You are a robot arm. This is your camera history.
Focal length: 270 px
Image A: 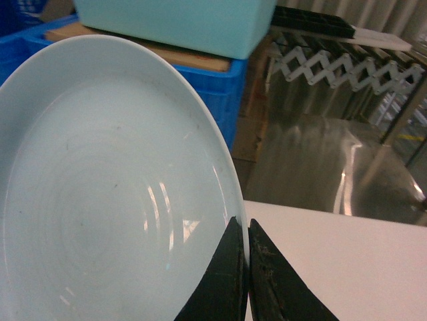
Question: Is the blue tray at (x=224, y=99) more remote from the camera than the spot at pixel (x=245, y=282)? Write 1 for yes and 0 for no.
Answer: 1

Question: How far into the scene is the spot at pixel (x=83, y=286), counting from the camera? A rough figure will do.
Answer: 13 centimeters

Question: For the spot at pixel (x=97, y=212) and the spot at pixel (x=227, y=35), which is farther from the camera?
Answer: the spot at pixel (x=227, y=35)

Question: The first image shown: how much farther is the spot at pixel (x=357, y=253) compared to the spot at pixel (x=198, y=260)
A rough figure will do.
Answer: 32 centimeters

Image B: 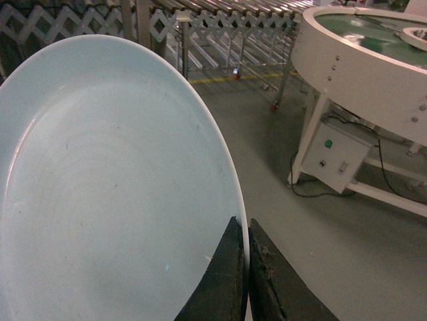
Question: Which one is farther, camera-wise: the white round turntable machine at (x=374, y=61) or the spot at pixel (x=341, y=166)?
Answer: the spot at pixel (x=341, y=166)

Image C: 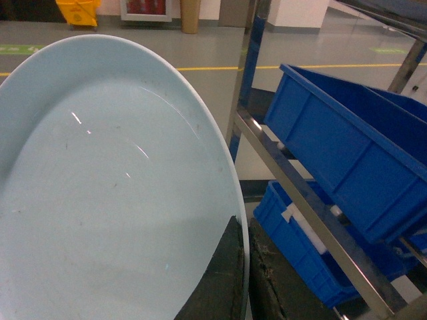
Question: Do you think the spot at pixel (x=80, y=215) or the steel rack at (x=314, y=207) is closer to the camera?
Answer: the spot at pixel (x=80, y=215)

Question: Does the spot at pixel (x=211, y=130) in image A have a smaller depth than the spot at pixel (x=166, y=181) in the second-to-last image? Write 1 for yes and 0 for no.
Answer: 1

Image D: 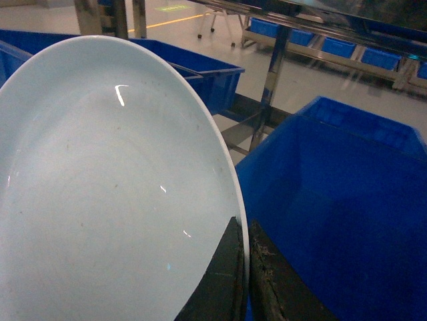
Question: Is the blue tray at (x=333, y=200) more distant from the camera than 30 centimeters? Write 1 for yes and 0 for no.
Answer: 1

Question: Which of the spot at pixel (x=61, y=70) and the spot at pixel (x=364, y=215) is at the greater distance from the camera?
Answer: the spot at pixel (x=364, y=215)

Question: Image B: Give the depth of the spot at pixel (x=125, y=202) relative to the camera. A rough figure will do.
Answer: 13 centimeters

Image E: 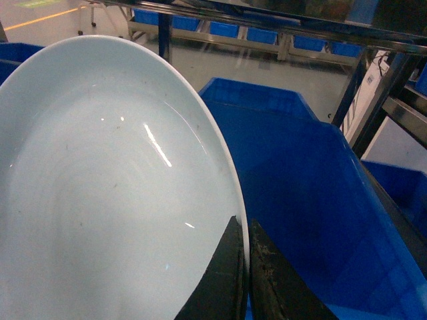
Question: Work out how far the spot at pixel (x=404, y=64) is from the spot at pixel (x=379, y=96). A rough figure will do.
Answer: 11 centimeters

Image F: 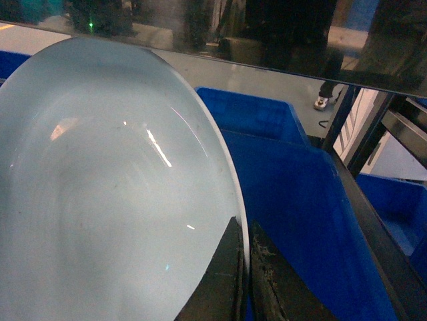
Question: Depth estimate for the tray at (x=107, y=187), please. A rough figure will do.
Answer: 13 centimeters

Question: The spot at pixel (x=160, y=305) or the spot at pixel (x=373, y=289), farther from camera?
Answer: the spot at pixel (x=373, y=289)

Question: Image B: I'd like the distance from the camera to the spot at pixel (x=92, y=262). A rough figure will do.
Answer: 13 centimeters

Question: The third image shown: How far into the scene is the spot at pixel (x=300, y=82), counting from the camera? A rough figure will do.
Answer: 65 centimeters

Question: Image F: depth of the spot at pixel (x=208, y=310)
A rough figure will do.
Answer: 6 centimeters

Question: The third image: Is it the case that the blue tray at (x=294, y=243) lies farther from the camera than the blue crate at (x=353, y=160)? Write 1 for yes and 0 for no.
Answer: 1

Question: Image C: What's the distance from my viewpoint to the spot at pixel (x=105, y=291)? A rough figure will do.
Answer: 13 centimeters

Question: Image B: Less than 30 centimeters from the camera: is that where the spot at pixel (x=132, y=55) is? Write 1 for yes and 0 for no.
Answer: 1

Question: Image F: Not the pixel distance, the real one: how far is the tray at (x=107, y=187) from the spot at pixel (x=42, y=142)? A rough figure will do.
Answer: 5 centimeters

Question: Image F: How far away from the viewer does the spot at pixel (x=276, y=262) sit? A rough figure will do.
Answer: 8 centimeters

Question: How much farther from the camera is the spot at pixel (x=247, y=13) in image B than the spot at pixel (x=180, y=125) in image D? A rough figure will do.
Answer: 166 centimeters

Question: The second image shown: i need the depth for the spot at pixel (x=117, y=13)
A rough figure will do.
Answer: 124 centimeters

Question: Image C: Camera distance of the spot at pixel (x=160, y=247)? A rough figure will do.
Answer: 12 centimeters

